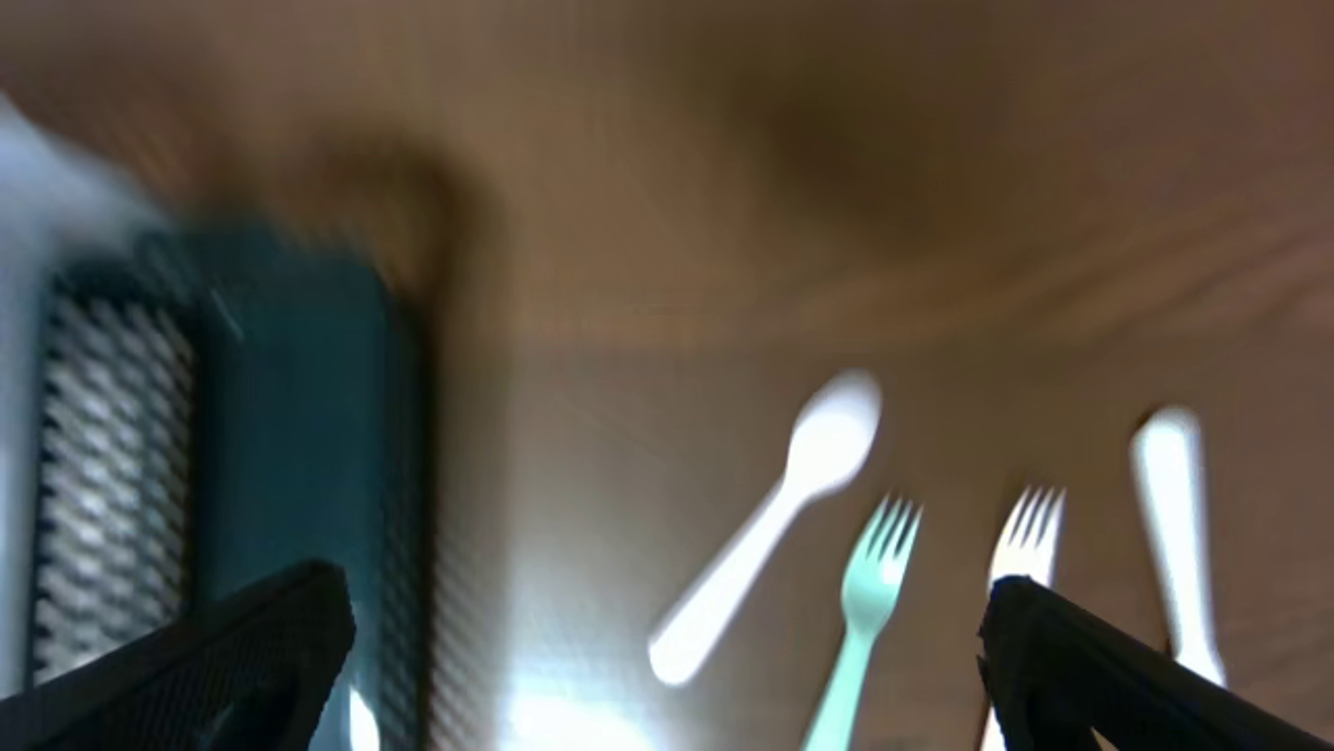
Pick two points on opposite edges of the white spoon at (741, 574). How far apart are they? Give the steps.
Real size ~ 16.7 cm
Edge pixels: (670, 683), (871, 378)
Apparent size = sqrt((871 - 670)**2 + (683 - 378)**2) = 365 px
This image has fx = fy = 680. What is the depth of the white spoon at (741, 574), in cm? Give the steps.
Depth = focal length * real size / apparent size = 680 * 16.7 / 365 = 31.1 cm
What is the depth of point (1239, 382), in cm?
30.6
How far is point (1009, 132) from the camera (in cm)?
31.3
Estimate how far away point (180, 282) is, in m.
0.29
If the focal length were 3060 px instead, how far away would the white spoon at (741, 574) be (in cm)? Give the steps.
Depth = focal length * real size / apparent size = 3060 * 16.7 / 365 = 140.0 cm
